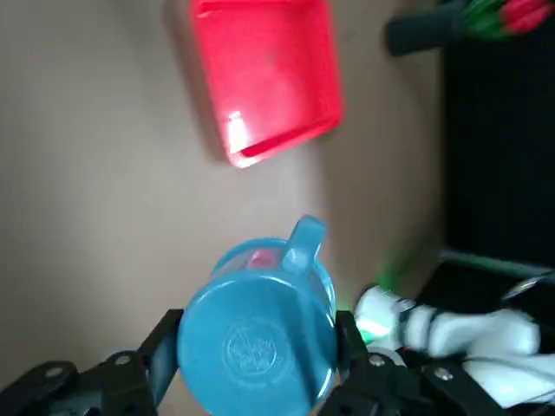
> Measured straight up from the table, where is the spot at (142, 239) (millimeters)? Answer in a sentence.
Its height is 0 mm.
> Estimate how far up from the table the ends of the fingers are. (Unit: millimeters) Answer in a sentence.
The drop is 354 mm.
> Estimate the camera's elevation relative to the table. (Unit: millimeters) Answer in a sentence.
The camera is at 461 mm.
